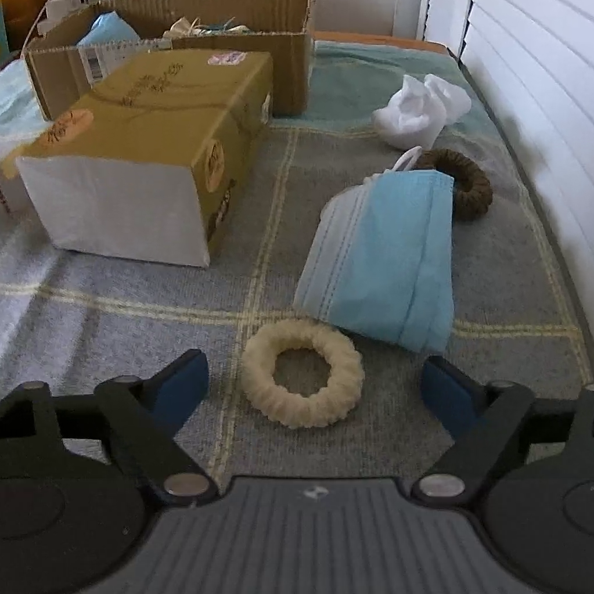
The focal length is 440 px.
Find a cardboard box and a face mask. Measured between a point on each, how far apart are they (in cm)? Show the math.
Cardboard box: pixel (141, 171), depth ≈ 16.1 cm
Face mask: pixel (377, 268), depth ≈ 16.1 cm
Difference in the image plane ≈ 10.0 cm
Depth difference = 16.1 − 16.1 = 0.0 cm
Distance = √(difference in the image plane² + depth difference²) = √(10.0² + 0.0²) = 10.0 cm
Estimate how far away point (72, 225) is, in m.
0.187
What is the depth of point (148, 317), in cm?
17.9
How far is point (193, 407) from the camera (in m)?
0.117
